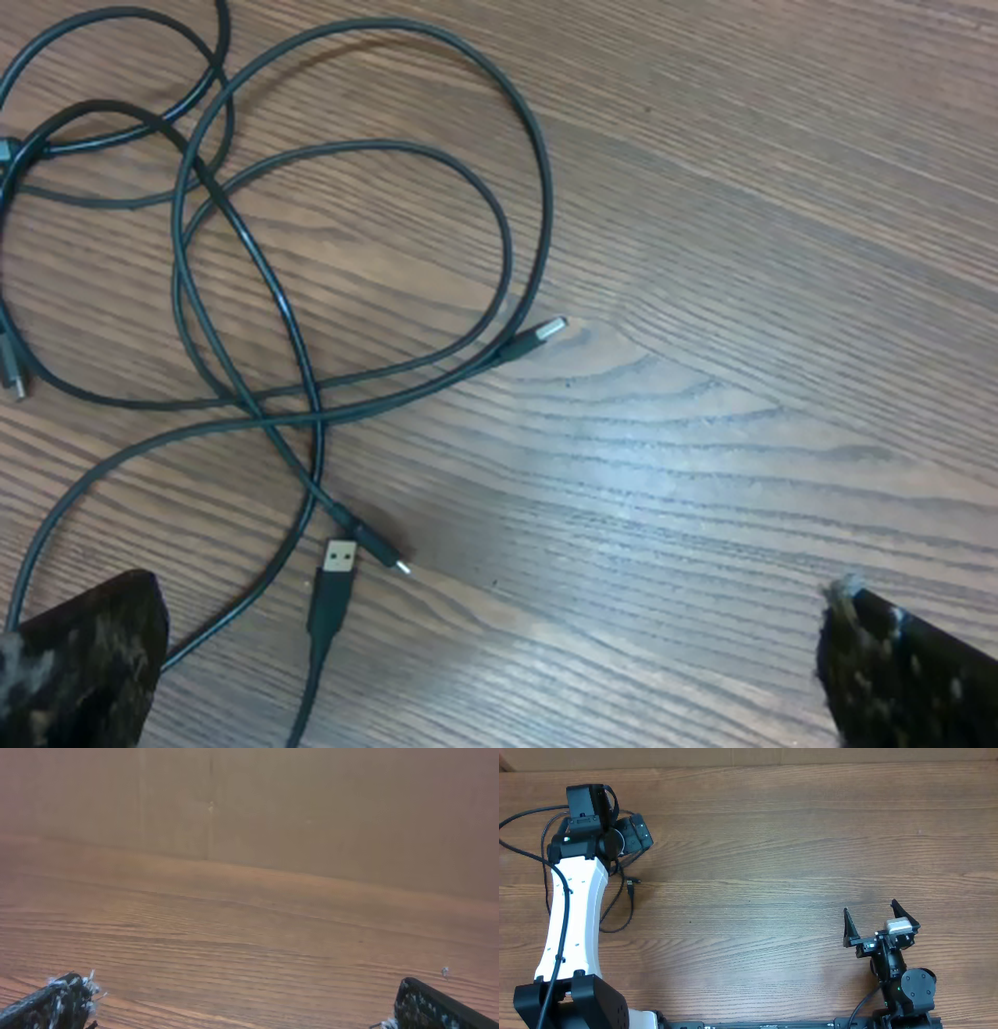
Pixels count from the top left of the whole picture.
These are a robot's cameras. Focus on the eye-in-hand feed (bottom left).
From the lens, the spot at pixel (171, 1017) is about 30.1cm away.
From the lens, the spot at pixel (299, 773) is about 55.4cm away.
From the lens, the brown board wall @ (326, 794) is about 56.3cm away.
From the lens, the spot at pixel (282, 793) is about 57.4cm away.
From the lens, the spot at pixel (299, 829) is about 59.7cm away.
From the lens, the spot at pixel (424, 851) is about 58.1cm away.
